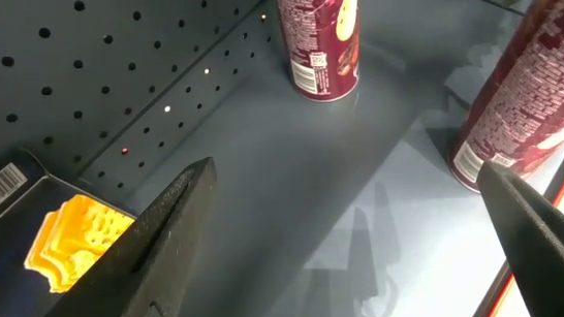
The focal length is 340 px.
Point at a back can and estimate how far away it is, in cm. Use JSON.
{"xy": [320, 46], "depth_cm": 25.7}
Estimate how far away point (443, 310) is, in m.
0.245
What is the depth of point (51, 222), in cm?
20.9
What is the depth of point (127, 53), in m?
0.227
